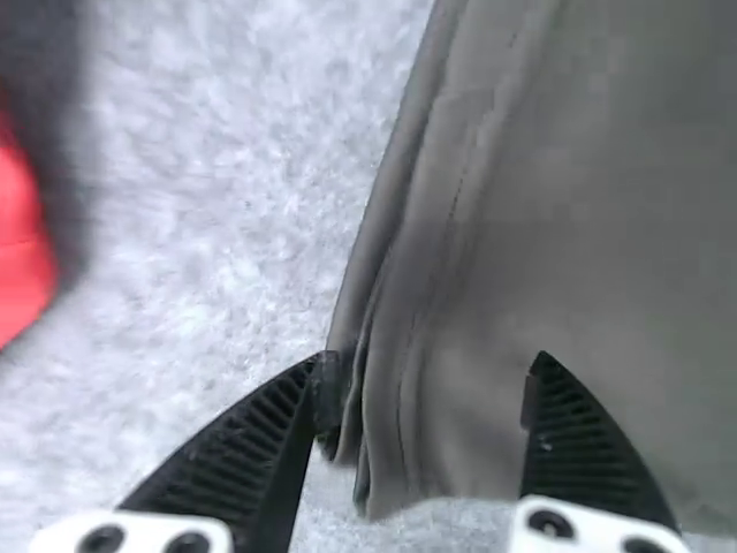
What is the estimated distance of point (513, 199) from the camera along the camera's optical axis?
12.5cm

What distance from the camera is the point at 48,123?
0.12 m

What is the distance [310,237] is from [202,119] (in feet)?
0.12

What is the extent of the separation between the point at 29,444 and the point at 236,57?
0.14m

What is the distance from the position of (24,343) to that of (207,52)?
0.328ft

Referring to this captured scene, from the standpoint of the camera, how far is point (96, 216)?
13.2cm

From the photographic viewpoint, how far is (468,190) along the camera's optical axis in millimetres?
123

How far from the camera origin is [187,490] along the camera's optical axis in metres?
0.08

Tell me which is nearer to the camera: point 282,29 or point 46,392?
point 282,29

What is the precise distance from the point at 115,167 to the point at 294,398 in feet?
0.23

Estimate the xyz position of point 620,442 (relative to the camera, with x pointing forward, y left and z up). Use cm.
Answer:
(9.3, -4.7, -3.0)

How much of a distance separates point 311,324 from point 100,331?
60 millimetres

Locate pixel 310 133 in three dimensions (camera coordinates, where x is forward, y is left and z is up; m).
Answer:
(0.122, 0.011, 0.032)

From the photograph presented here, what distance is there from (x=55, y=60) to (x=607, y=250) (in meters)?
0.14

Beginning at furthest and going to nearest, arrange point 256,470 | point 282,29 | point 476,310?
point 476,310 > point 282,29 > point 256,470

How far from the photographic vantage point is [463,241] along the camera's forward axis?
5.08 inches

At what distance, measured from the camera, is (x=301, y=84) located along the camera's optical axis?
11.8 centimetres

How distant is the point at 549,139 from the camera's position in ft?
0.39

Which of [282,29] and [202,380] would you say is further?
[202,380]

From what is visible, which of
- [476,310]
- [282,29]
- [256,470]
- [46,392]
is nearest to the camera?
[256,470]

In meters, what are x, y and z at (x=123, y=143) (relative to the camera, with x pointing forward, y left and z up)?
(0.124, 0.055, 0.030)

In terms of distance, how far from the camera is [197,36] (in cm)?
11.4

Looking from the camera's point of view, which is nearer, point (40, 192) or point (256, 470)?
point (256, 470)
